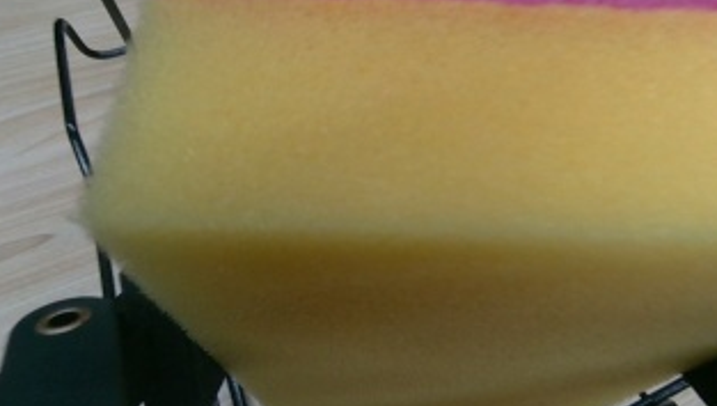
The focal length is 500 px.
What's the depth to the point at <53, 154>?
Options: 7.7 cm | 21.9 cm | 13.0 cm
21.9 cm
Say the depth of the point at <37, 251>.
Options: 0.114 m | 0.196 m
0.196 m
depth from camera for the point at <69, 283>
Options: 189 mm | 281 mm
189 mm
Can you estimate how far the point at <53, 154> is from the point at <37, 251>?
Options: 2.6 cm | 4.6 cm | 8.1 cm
4.6 cm
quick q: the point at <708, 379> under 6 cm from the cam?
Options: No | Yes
No
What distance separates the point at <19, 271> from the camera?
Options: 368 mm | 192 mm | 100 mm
192 mm
